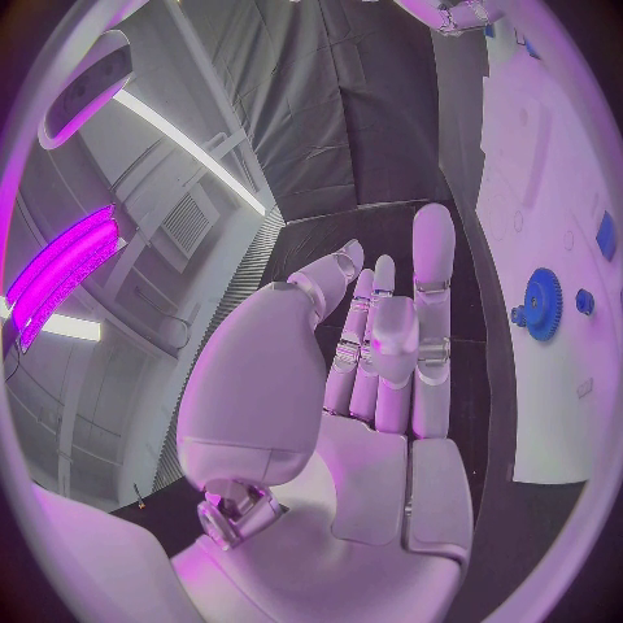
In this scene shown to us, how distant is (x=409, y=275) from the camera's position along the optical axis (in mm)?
814

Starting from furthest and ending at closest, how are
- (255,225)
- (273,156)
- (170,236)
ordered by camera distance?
(255,225) > (170,236) > (273,156)

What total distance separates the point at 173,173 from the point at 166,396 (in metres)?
1.677

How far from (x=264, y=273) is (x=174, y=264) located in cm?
101.4

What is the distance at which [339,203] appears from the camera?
1.222 m

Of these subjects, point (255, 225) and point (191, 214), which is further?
point (255, 225)

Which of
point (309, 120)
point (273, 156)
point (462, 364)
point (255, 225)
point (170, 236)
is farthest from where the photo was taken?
point (255, 225)

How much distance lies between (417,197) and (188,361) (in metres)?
2.107

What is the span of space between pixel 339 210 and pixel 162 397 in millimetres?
1966

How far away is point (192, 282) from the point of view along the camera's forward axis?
59.73 inches

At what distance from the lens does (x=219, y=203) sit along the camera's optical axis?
1794 millimetres

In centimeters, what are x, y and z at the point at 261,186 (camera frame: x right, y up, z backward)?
(-72.7, 138.6, -211.4)

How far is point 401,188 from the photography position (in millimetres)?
987

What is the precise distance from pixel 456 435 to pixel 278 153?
1.627 m

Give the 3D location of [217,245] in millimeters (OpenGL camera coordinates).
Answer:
(-1084, 595, -1736)

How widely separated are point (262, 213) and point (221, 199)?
592mm

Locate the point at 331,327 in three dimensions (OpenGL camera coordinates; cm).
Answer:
(8.3, -5.9, -85.1)

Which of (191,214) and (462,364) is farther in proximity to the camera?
(191,214)

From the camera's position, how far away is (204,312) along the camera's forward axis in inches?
59.13

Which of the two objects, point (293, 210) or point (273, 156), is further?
point (293, 210)

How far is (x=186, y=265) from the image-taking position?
1505 millimetres

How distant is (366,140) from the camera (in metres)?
0.847

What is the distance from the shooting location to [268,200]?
6.542 feet
